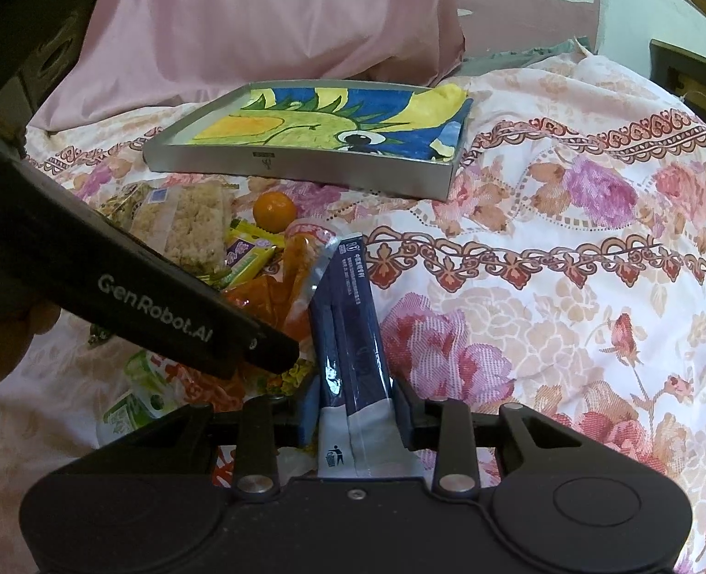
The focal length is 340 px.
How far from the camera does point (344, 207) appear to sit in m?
0.268

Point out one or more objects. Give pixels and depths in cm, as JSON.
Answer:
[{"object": "navy snack packet", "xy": [347, 325], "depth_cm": 16.4}]

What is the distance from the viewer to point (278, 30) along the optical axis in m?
0.511

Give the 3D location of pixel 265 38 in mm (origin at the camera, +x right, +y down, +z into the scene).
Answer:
(-170, -482, 522)

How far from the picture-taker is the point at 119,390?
0.160 meters

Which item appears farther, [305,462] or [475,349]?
[475,349]

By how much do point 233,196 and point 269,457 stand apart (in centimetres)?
27.8

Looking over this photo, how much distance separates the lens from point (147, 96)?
53.9 centimetres

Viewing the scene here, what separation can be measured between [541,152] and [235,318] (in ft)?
1.050

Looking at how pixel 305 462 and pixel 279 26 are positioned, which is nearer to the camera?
pixel 305 462

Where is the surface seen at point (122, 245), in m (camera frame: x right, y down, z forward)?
(-0.051, -0.010, 0.063)

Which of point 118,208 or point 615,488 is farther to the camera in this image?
point 118,208

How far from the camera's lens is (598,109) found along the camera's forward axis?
11.81 inches

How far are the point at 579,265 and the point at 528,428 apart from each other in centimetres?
19.7

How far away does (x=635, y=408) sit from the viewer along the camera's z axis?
0.437 feet

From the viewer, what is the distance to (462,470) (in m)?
0.058

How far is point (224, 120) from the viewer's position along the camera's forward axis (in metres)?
0.439

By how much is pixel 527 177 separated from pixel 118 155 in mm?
454
